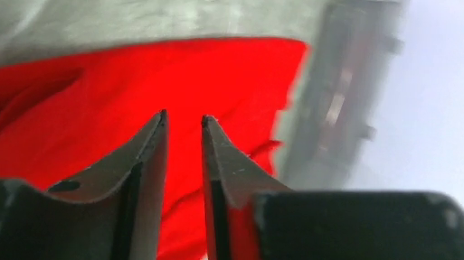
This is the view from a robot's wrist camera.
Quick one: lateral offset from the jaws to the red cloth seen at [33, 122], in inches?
left by 3.0 in
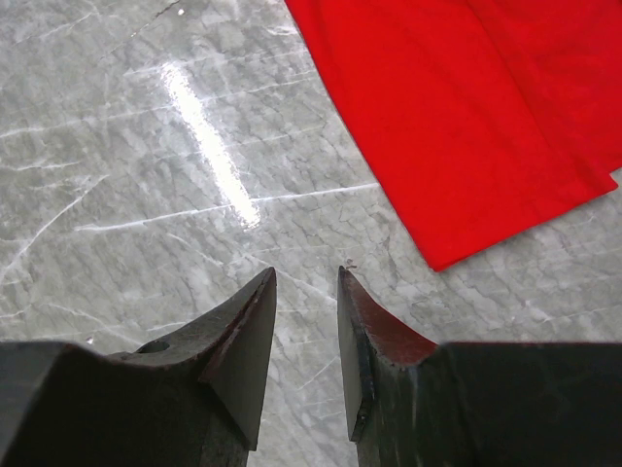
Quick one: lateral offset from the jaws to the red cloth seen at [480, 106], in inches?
right by 4.0 in
